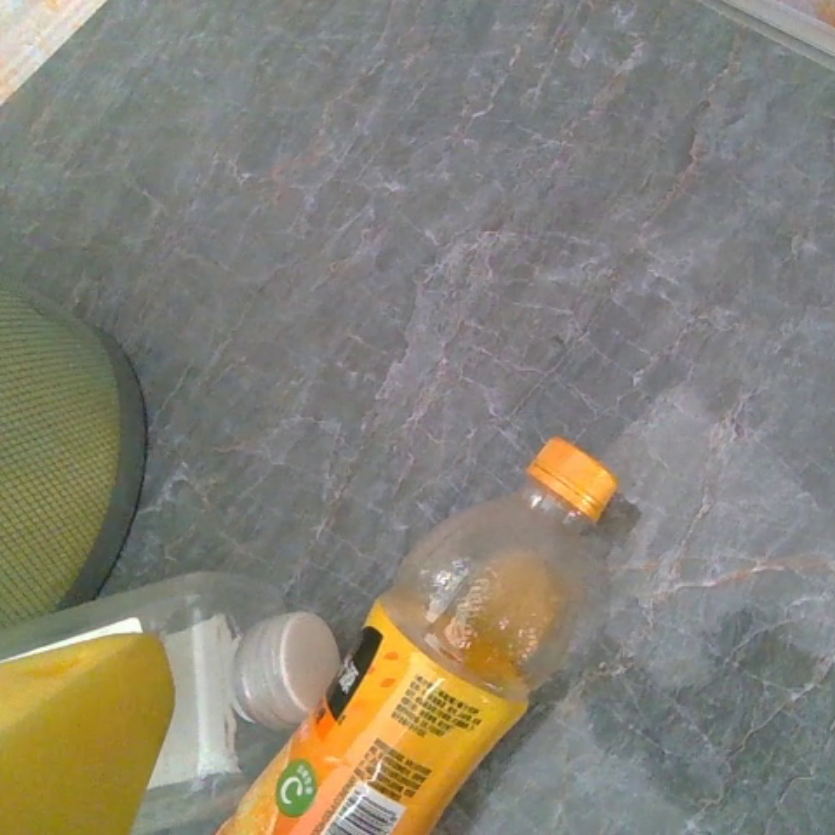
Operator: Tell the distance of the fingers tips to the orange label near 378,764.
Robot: approximately 5.5 inches
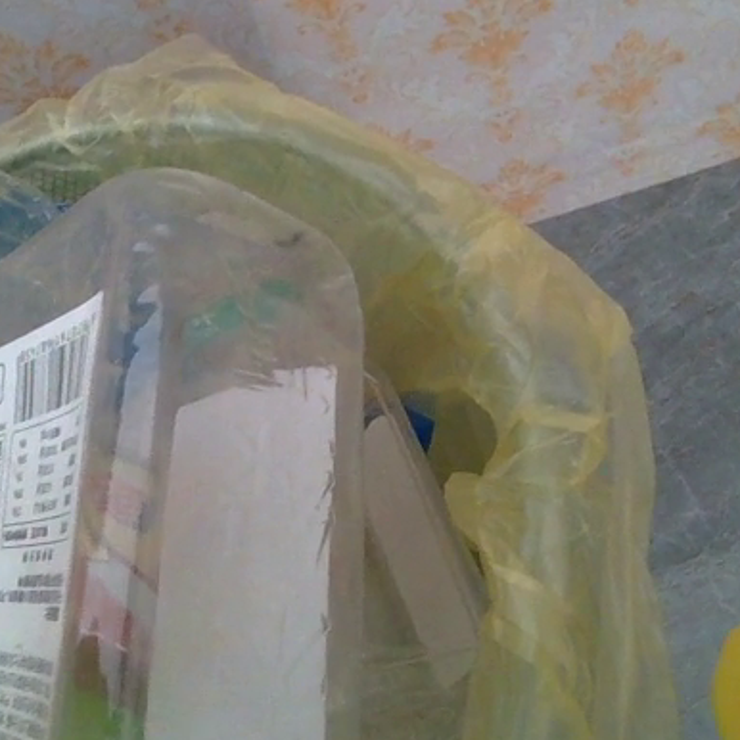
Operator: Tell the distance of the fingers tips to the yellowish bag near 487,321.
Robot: approximately 3.1 inches
